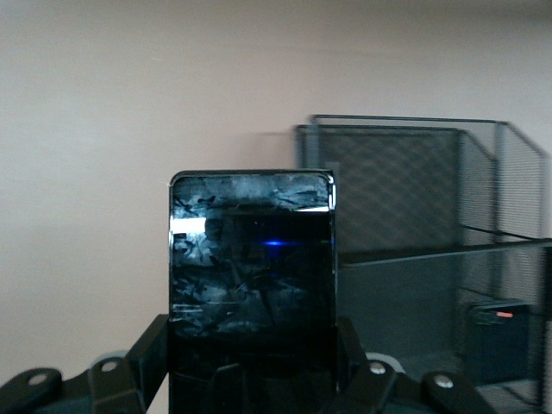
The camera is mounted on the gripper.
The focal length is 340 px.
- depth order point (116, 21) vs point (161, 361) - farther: Point (116, 21)
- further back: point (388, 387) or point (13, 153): Point (13, 153)
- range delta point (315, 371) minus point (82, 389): 0.043 m
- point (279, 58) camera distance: 0.398 m
